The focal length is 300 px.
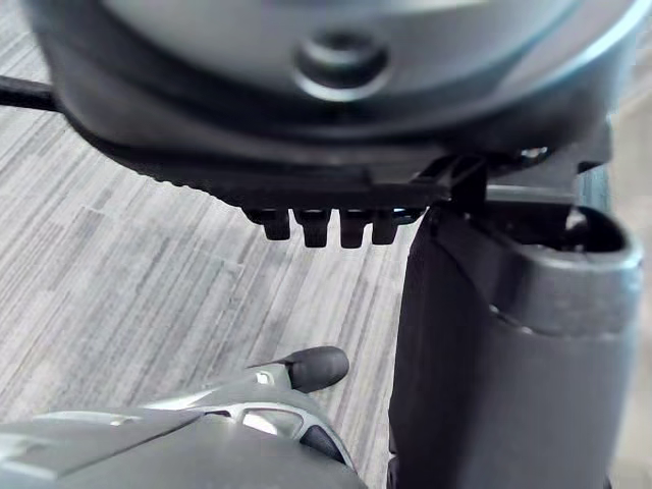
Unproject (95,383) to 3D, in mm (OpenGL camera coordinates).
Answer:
(-388, -194, -477)

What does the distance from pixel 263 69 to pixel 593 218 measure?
53 millimetres

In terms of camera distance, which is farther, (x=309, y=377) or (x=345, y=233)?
(x=309, y=377)

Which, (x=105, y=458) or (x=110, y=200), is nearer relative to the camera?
(x=105, y=458)

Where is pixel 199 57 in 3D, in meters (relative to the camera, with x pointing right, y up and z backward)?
(-0.019, 0.027, -0.041)

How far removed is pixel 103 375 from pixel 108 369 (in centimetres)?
1.1

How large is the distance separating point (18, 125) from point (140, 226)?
12.66 inches

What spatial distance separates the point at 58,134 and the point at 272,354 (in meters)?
0.586

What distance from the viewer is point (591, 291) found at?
40 millimetres

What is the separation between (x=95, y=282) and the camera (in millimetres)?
515

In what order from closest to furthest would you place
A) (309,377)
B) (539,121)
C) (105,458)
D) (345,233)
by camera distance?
(539,121), (105,458), (345,233), (309,377)

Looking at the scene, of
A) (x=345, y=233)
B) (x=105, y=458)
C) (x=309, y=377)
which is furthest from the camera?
(x=309, y=377)

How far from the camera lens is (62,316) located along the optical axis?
49.4 centimetres

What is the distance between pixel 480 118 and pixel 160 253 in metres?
0.607

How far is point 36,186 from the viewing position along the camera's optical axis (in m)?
0.541

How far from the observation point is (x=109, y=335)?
49.8cm

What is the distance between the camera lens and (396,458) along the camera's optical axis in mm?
65

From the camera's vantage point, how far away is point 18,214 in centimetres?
52.4

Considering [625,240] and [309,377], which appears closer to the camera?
[625,240]

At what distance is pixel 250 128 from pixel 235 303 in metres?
0.531

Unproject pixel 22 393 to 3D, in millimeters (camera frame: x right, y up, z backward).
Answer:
(-492, -205, -457)

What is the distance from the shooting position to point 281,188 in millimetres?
64

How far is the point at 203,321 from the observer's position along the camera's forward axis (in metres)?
0.525
